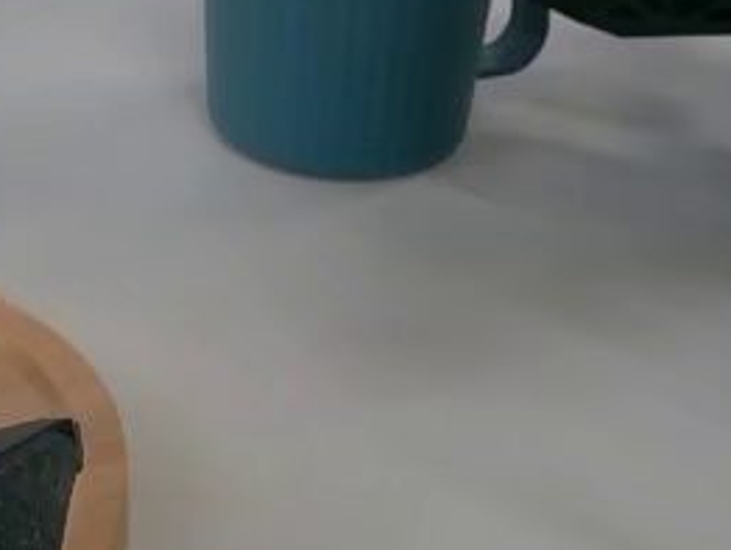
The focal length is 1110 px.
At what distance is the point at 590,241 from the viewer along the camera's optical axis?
0.292 m

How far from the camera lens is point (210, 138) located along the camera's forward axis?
1.041 ft

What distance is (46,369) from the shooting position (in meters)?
0.209

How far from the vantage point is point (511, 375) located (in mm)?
241

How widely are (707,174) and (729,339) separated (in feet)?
0.270

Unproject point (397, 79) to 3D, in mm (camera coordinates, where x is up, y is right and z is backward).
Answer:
(49, 8, -283)

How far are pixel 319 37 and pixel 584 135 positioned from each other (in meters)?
0.104

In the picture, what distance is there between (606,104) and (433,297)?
0.129 meters

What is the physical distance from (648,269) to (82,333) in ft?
0.465

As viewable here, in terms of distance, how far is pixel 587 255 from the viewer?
28.6 cm

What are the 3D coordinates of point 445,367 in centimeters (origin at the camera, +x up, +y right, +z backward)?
(-2.0, 1.7, -24.1)

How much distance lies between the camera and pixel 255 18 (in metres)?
0.279

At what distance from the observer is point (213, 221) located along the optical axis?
282mm

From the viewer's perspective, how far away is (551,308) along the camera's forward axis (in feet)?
0.870

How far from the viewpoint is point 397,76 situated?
11.16 inches

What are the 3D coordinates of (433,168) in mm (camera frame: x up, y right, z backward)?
(29, 19, -315)
